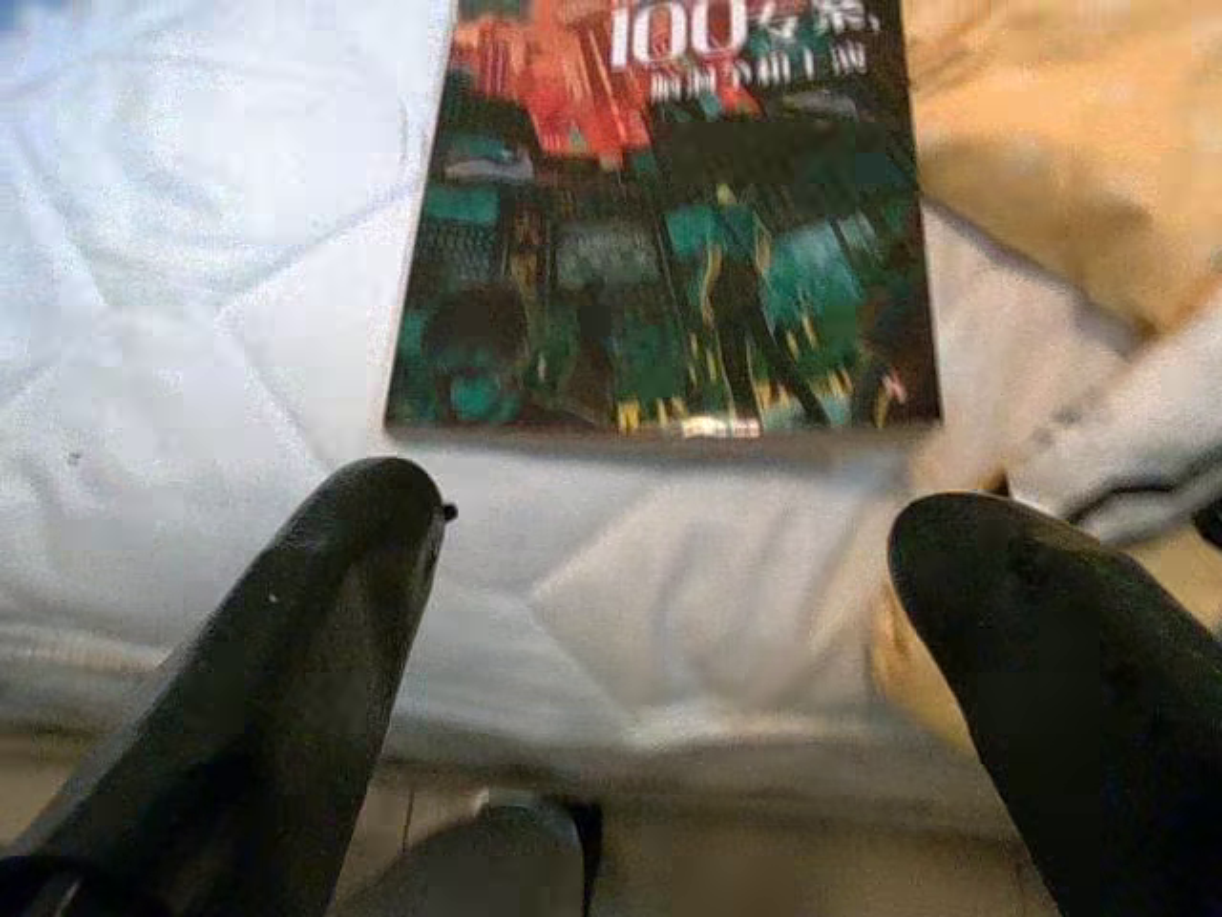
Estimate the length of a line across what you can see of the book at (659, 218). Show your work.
Physical size ≈ 14.5 cm
Edges: (421, 218), (919, 218)
Size in pixels = 919 − 421 = 498 px
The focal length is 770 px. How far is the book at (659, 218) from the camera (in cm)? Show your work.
Depth = focal length × physical size / size in pixels = 770 × 14.5 / 498 = 22.4 cm
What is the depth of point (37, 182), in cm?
25.0
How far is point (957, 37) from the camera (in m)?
0.23
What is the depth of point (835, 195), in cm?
21.8
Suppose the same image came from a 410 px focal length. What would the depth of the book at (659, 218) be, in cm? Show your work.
Depth = focal length × physical size / size in pixels = 410 × 14.5 / 498 = 11.9 cm
